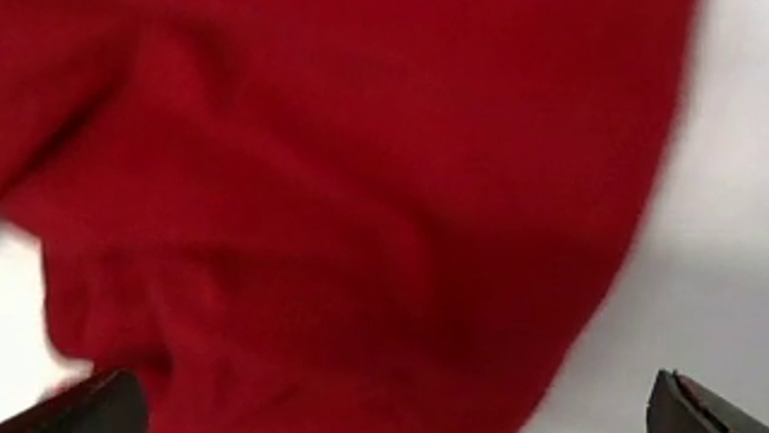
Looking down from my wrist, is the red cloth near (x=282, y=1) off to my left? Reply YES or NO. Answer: YES
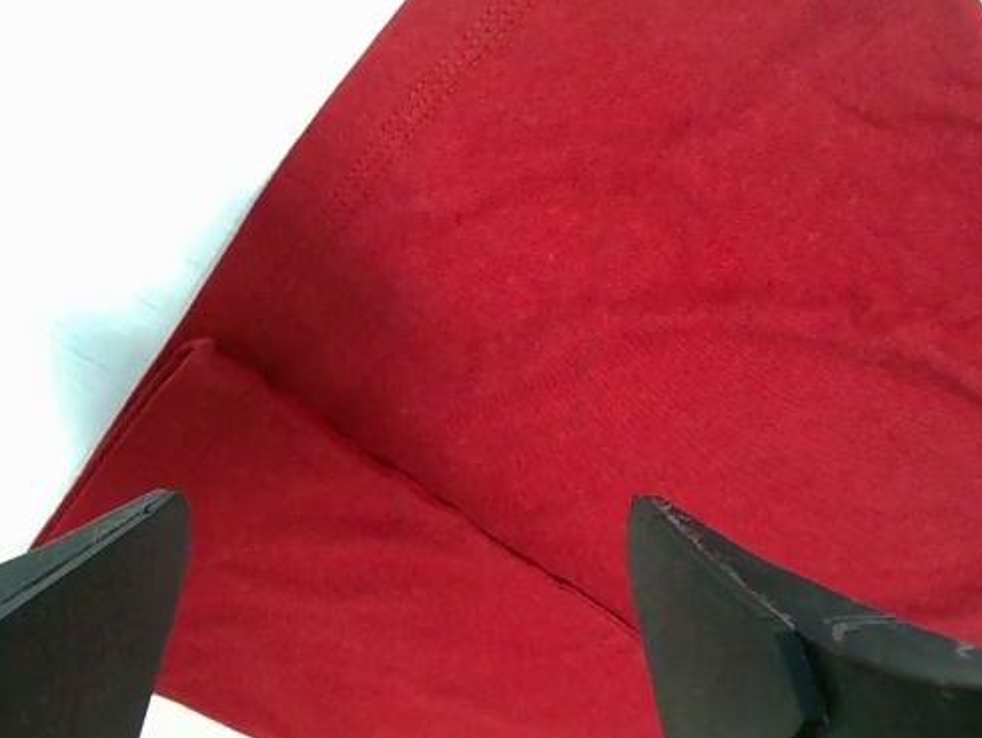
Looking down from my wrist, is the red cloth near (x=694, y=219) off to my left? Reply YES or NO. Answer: NO
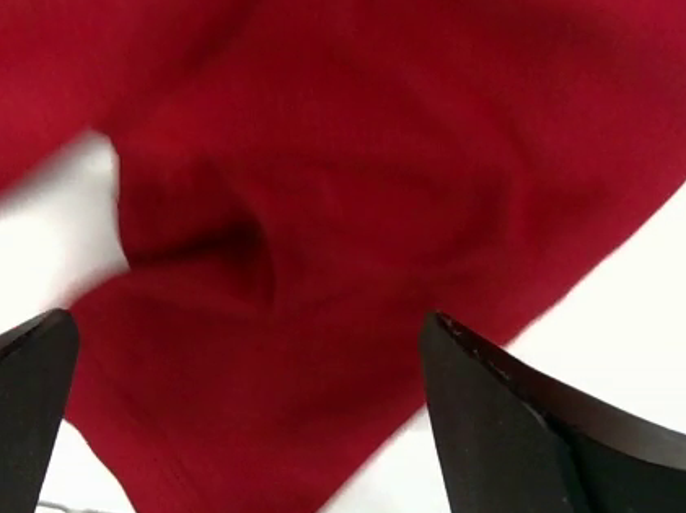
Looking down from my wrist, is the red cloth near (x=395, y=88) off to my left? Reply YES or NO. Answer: NO
